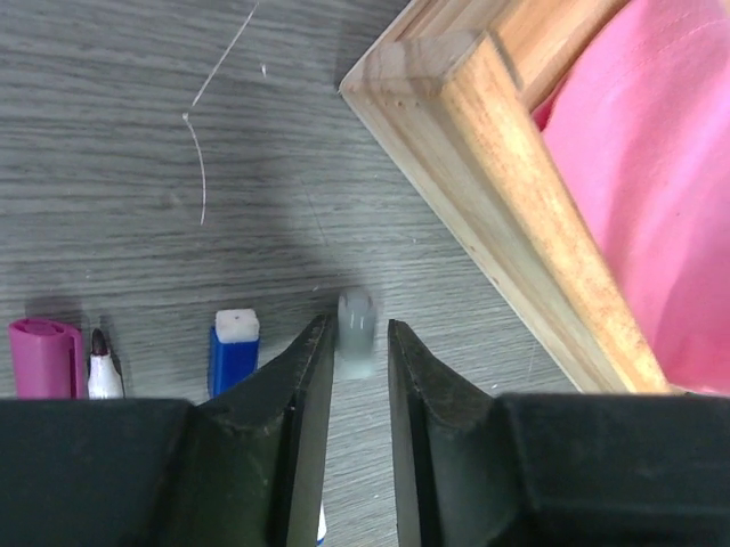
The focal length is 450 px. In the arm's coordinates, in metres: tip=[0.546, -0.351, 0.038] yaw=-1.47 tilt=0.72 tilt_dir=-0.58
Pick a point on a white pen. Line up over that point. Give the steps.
White pen: at (105, 381)
Going straight down, the gripper lands at: (353, 321)
Error right in the image ≈ -0.075 m
Error up in the image ≈ -0.003 m
Image right, in the arm's axes = (cos(yaw), sin(yaw)) = (cos(-1.47), sin(-1.47)) = (0.101, -0.995)
Image up, in the arm's axes = (-sin(yaw), cos(yaw)) = (0.995, 0.101)
Move = error right · image right + error up · image up = -0.075 · (0.101, -0.995) + (-0.003) · (0.995, 0.101) = (-0.011, 0.074) m
Target = tip + move = (0.546, -0.351) + (-0.011, 0.074) = (0.535, -0.277) m
Distance to move = √((-0.011)² + 0.074²) = 0.075 m
Lined up before moving (within 0.02 m)? 0.075 ≥ 0.02, so no
